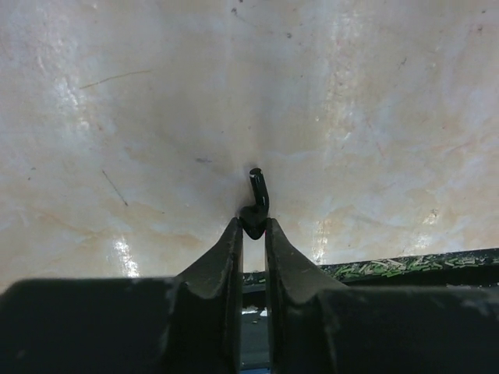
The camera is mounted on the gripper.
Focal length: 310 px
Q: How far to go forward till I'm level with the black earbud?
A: 0.7 cm
